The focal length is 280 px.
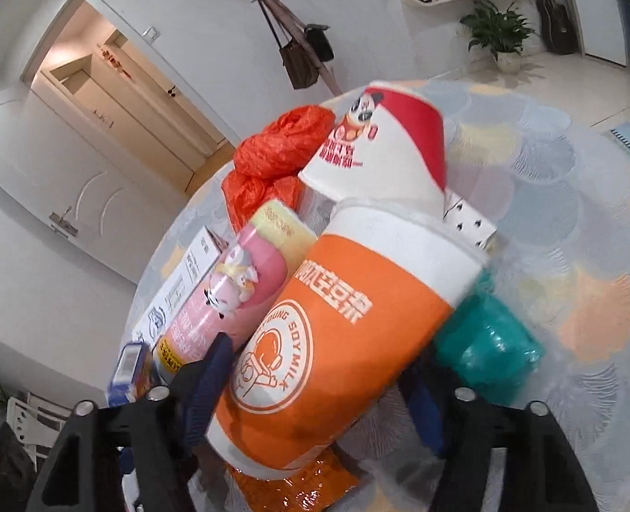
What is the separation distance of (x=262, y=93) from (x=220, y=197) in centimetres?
142.7

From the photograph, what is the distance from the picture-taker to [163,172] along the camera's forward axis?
100.27 inches

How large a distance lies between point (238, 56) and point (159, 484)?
1702 millimetres

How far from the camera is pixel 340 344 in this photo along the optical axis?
0.277ft

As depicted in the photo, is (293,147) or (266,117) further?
(266,117)

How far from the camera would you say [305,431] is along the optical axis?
86 millimetres

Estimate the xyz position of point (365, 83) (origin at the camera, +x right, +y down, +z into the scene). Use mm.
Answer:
(305, -1057, 1441)

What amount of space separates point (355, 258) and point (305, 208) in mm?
141

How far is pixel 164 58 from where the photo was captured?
1.105 m

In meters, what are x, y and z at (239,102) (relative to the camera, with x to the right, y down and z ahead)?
(-0.450, -0.920, 1.437)

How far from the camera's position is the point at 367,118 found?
0.457 ft

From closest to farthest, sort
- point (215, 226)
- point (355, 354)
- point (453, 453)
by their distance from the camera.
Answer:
point (453, 453), point (355, 354), point (215, 226)

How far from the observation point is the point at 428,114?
0.127 metres

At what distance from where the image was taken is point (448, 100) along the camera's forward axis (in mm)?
196

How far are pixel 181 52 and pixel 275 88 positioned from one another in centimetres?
61.8

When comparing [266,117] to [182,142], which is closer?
[266,117]

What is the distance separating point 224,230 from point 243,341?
0.150m

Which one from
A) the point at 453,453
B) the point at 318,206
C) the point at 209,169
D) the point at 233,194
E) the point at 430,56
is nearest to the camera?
the point at 453,453

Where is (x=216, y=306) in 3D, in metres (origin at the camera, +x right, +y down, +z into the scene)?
(-0.058, 0.029, 0.153)

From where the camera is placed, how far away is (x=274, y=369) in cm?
9.1

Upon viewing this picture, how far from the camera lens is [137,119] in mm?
2294

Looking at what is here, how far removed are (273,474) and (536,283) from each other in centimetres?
15.0

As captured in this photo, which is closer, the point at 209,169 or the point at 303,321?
the point at 303,321
